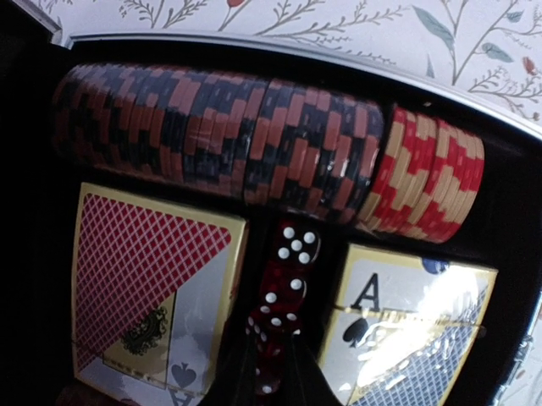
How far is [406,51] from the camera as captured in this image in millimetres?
109

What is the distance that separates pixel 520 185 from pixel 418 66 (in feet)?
0.222

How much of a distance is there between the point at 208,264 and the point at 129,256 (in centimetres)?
2.8

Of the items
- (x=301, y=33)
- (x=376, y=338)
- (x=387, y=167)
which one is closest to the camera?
(x=387, y=167)

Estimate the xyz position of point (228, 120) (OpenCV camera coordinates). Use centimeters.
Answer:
(-1.0, -2.0, 6.9)

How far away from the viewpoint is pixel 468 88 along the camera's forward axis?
10.8 cm

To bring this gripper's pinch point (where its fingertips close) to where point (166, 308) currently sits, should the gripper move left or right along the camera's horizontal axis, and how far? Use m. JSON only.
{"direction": "left", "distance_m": 0.035}

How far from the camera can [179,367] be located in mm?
89

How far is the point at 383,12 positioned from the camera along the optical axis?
0.109 metres

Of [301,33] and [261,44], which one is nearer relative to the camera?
[261,44]

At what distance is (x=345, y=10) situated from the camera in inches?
4.34

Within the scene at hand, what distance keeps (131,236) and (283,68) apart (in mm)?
74

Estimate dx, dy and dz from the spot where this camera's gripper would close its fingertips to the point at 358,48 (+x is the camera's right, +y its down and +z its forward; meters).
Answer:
(0.039, -0.118, 0.017)

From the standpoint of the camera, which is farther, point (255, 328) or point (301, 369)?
point (255, 328)

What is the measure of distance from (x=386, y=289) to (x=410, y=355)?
0.101 feet

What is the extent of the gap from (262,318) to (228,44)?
91 millimetres

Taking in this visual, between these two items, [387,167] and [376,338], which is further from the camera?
[376,338]

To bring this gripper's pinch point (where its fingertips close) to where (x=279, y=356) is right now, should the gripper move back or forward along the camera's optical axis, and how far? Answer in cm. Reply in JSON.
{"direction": "back", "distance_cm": 1.8}

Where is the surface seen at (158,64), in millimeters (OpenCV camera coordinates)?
(-35, -42, 80)

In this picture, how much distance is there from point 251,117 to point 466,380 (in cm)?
12.9

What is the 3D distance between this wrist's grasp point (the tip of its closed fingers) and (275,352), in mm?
17

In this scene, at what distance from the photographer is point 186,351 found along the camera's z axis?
0.089m

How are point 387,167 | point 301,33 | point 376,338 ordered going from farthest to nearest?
point 301,33
point 376,338
point 387,167

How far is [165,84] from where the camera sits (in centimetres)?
7.2

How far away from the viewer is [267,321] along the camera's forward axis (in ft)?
0.306

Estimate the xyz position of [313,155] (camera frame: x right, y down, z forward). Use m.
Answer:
(0.011, -0.011, 0.069)

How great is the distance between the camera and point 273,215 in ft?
0.308
